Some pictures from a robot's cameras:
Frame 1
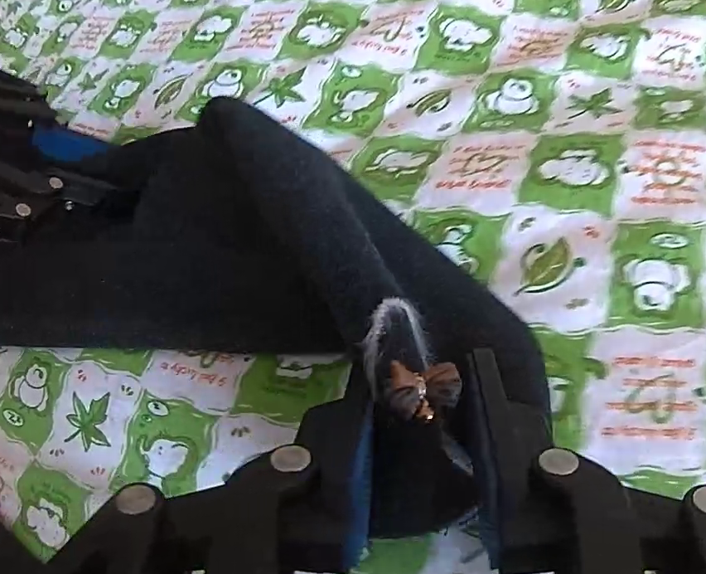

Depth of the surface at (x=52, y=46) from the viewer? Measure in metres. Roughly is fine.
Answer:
0.34m
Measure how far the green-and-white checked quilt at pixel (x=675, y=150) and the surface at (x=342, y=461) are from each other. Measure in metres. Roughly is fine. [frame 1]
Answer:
0.19m
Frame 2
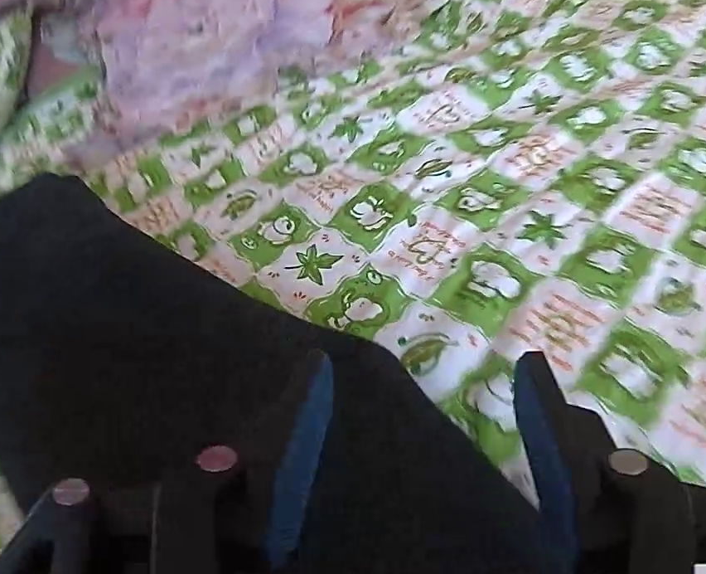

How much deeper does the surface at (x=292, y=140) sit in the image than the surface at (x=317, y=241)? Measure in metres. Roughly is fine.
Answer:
0.07m
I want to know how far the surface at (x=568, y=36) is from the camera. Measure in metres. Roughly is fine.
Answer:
0.35m
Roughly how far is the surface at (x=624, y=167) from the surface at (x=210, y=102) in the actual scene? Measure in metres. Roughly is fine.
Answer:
0.32m
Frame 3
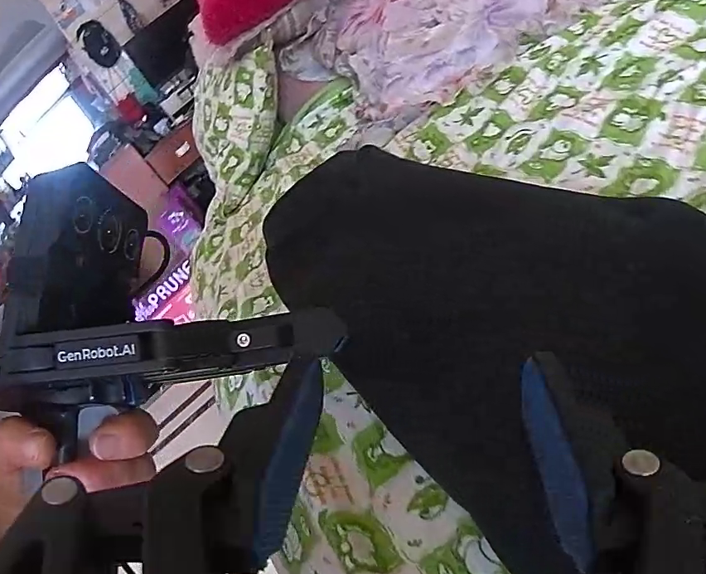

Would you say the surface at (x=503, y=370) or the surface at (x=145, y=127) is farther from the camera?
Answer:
the surface at (x=145, y=127)
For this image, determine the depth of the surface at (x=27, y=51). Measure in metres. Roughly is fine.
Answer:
3.62m
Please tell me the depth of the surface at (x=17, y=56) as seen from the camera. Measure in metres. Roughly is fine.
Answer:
3.61m
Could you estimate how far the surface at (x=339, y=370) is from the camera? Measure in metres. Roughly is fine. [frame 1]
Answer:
0.18m
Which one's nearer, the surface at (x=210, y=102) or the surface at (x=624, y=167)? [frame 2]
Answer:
the surface at (x=624, y=167)
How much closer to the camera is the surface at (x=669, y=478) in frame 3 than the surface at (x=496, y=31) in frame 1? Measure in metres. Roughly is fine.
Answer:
0.18m
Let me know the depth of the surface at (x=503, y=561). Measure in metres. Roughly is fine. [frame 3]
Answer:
0.17m
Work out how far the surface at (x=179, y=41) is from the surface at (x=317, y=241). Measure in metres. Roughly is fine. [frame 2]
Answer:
0.26m
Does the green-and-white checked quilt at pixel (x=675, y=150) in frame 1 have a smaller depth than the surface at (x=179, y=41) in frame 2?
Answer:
yes
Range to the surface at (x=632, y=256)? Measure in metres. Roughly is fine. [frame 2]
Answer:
0.22m
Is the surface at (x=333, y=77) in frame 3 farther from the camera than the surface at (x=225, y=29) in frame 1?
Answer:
yes
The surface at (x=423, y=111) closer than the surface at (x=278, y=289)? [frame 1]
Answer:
no
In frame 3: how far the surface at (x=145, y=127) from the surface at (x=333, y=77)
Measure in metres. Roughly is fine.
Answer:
2.28m
